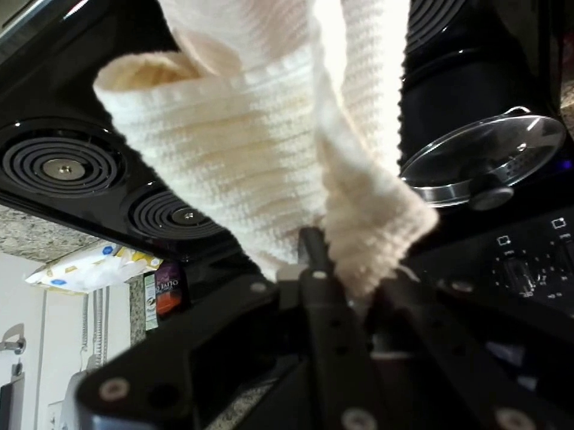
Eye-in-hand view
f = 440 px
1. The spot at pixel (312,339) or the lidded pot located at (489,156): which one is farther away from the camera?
The lidded pot located at (489,156)
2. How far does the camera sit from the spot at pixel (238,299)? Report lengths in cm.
11.4 cm
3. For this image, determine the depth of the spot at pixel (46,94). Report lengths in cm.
46.4 cm
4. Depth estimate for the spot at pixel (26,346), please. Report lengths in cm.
141.1 cm
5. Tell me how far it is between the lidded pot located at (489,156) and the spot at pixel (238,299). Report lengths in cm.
54.6 cm
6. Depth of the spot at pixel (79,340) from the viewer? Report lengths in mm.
1279 mm
